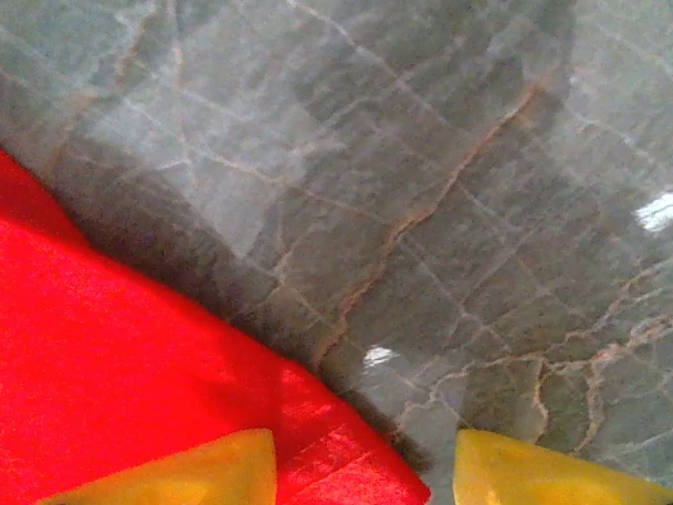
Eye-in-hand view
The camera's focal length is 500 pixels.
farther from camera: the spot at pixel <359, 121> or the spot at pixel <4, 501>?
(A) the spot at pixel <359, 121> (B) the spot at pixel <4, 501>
B

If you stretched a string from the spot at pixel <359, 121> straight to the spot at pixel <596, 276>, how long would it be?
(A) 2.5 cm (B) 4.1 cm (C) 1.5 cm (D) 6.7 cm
B

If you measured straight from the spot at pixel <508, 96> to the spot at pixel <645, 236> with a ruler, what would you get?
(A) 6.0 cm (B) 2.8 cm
B

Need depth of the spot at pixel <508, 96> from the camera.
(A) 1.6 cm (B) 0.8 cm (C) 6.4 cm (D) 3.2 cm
C

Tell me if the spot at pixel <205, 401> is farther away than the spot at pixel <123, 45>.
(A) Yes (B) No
A

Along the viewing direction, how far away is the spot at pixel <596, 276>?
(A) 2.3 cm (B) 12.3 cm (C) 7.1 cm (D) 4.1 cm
C

